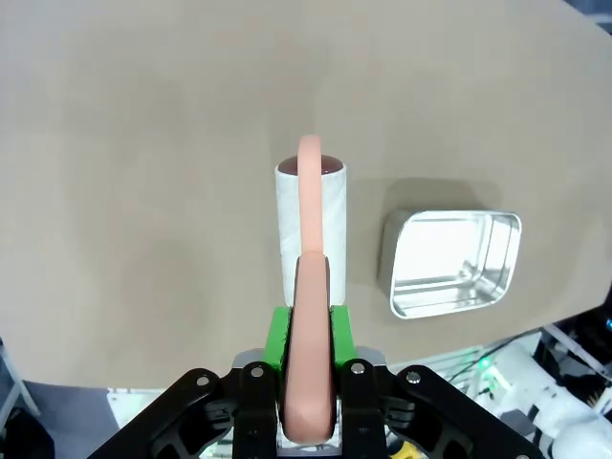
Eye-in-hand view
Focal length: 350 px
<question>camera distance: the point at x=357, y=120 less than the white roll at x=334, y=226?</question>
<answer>No</answer>
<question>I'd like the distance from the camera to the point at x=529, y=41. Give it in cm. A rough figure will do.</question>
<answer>The point at x=529, y=41 sits about 37 cm away.</answer>
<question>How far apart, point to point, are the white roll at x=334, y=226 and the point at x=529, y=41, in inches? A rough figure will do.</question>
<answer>Straight line: 17 in.</answer>
